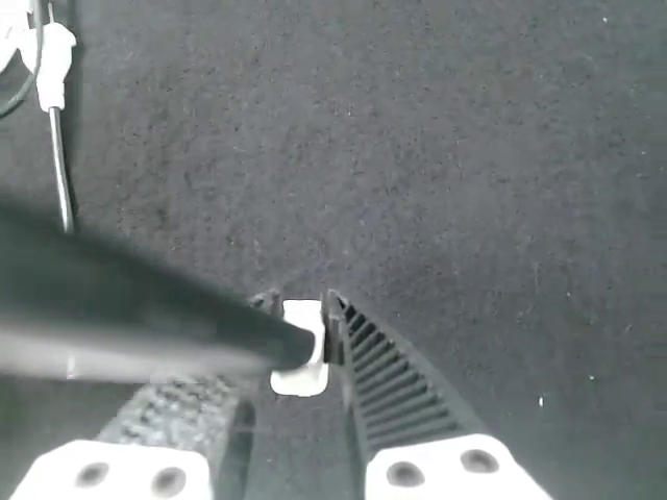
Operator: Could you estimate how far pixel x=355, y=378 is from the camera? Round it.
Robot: 10 cm
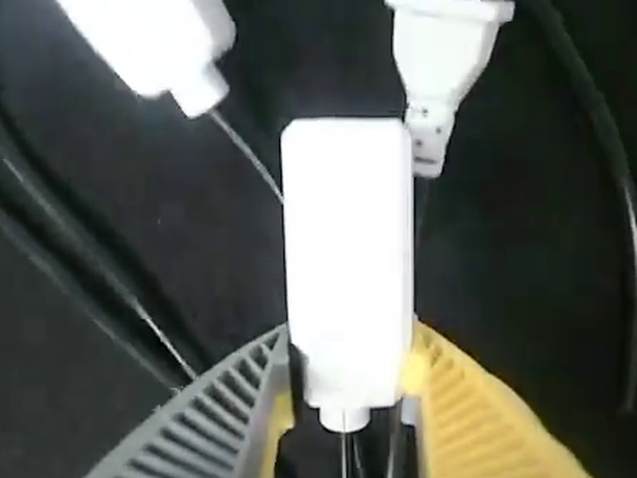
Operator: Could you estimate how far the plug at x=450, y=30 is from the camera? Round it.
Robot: 12 cm
